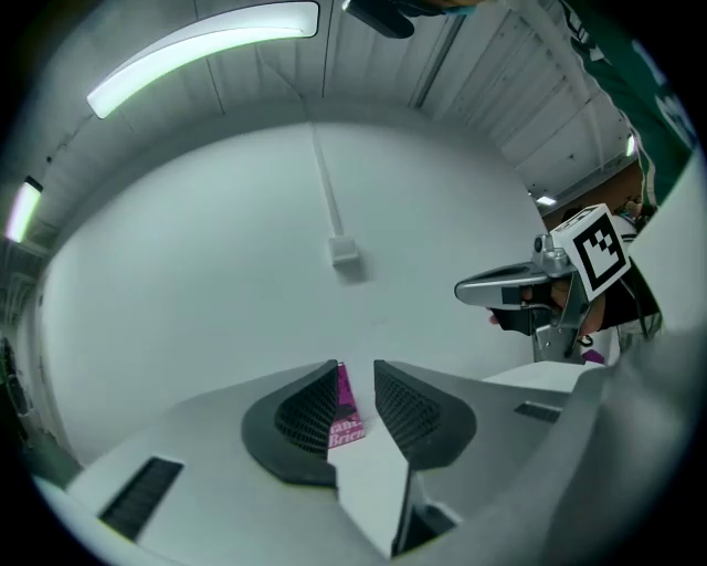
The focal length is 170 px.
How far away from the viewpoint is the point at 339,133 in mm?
719

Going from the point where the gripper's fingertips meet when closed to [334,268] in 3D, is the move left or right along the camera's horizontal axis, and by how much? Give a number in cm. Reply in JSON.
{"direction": "left", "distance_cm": 7.8}

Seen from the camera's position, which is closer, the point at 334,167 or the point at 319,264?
the point at 319,264

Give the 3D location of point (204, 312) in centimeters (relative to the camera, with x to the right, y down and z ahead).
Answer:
(-50.3, 10.4, 44.1)

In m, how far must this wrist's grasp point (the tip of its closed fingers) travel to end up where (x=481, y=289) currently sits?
0.155

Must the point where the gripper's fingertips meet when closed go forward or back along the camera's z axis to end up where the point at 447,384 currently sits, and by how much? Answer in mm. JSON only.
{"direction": "back", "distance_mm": 45}

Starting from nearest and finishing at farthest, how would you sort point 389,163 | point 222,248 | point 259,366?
point 259,366, point 222,248, point 389,163

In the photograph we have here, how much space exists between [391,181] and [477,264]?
0.562m

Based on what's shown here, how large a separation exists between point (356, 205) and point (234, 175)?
1.855ft

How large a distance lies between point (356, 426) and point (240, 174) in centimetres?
103.6

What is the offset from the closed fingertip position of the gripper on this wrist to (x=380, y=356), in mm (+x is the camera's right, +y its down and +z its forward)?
(77, 196, 409)

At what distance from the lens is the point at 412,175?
0.728 meters

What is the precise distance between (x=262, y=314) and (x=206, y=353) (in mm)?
247

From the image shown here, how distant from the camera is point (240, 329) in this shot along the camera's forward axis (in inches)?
17.94

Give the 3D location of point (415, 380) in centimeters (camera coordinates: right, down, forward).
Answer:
(3.1, 5.1, 7.5)

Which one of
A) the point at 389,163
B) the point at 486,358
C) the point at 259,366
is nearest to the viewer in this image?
the point at 259,366

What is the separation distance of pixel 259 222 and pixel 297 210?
15.0cm

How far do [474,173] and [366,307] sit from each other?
1.182 m

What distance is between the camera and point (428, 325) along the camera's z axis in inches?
22.55

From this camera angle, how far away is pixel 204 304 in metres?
0.446

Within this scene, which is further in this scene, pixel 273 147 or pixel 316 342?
pixel 273 147

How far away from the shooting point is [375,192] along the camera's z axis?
657 millimetres

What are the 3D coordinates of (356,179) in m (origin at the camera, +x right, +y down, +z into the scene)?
(0.006, -0.443, 0.656)

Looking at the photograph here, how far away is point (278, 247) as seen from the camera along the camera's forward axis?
0.536 metres

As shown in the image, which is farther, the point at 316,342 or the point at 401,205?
the point at 401,205

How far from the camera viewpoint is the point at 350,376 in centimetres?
48.8

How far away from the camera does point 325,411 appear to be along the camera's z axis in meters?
0.086
